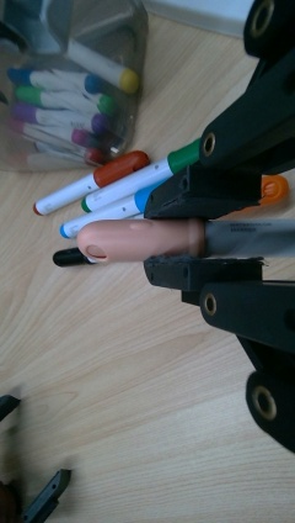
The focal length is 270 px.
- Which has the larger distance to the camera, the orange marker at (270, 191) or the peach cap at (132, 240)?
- the orange marker
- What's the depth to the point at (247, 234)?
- 9.2 cm
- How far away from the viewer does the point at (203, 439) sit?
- 17.7 cm
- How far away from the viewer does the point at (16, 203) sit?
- 30.4 cm
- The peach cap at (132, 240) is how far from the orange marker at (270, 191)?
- 9.4 cm
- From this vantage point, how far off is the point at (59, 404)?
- 25.7 cm
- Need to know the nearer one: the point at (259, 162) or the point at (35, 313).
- the point at (259, 162)
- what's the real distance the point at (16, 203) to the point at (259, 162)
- 29.8 cm
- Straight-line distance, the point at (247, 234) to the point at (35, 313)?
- 25.2 cm
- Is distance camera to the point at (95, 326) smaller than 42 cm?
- yes
